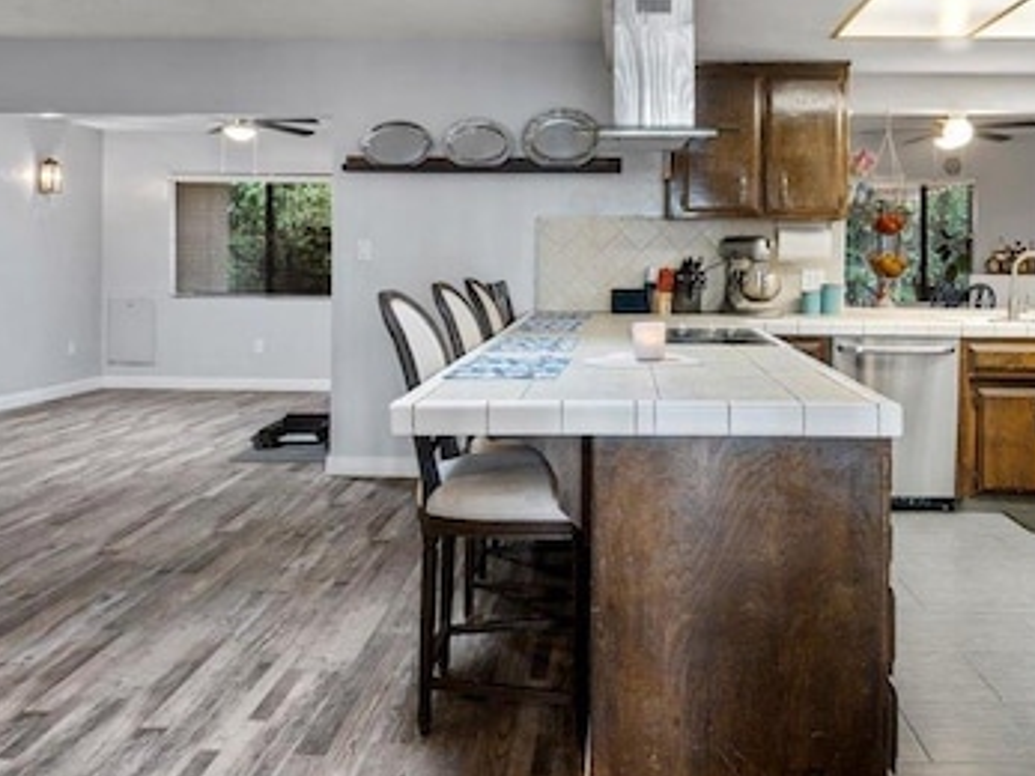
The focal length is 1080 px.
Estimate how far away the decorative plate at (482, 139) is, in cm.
549.6
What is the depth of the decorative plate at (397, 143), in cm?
551.6
